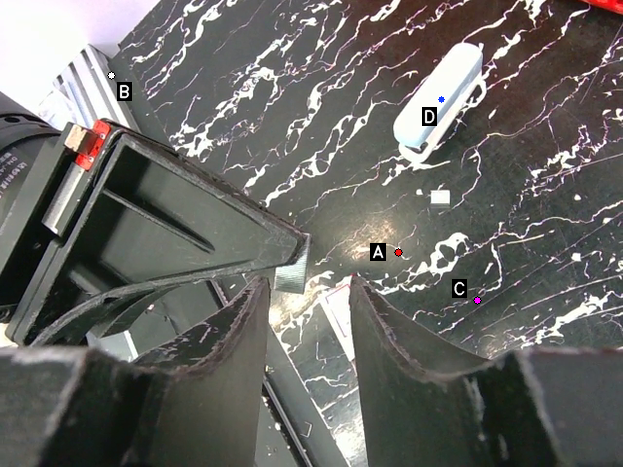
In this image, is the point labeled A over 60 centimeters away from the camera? Nope
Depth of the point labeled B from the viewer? Roughly 57.7 centimeters from the viewpoint.
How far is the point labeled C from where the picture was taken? It's roughly 32.0 centimeters from the lens.
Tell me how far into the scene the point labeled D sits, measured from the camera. Estimated at 31.6 centimeters.
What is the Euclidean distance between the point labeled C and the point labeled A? roughly 7.9 centimeters
